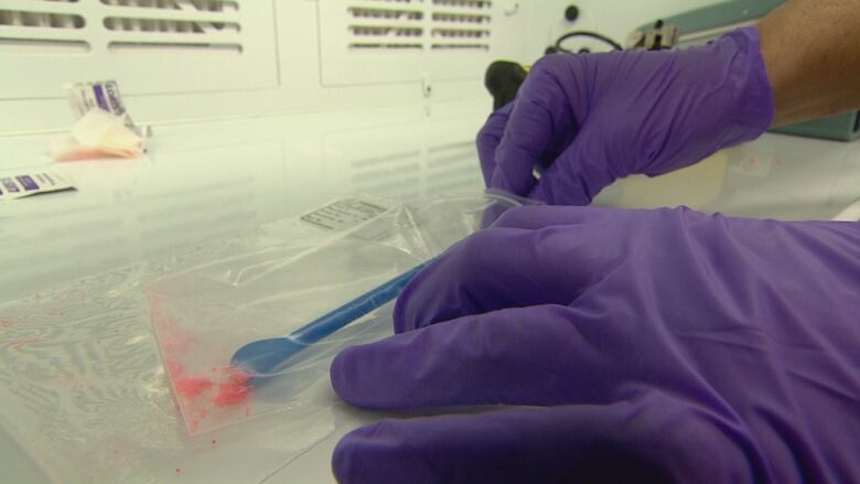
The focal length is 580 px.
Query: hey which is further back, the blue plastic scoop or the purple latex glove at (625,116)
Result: The purple latex glove
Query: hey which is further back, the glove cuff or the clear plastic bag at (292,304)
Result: The glove cuff
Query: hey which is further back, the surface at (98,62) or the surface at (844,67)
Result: The surface at (98,62)
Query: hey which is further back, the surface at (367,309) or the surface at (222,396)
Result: The surface at (367,309)
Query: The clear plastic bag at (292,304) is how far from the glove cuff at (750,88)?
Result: 27.0 cm
